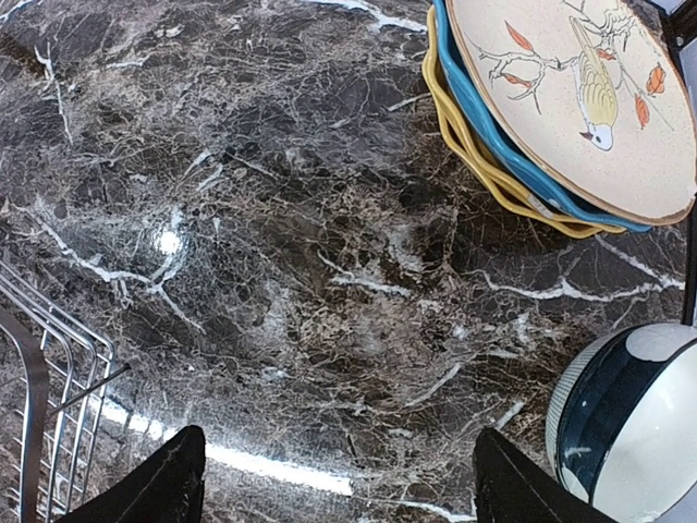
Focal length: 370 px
Operator: What's the range from the camera to the point at <585, 147> (cm)? Just the number.
Robot: 15.7
Operator: What's the range from the camera to the point at <320, 423> (cm)? Just the number.
Robot: 21.8
Operator: What's the range from the camera to the point at <332, 486> (cm)? Just the number.
Robot: 21.4
Operator: What's the range from the camera to the point at <122, 415> (cm)? Just the number.
Robot: 22.5
Operator: What's the range from the camera to the point at <129, 427> (cm)? Just the number.
Robot: 22.4
Operator: What's the range from the camera to the point at <59, 97> (cm)? Just the number.
Robot: 25.2
Operator: In this picture, how far from the camera is the point at <63, 40> (cm)? Just the number.
Robot: 25.9
Operator: Estimate the distance that separates the point at <585, 147> and the point at <320, 423>. Give it in cm. Just the number.
Robot: 21.9
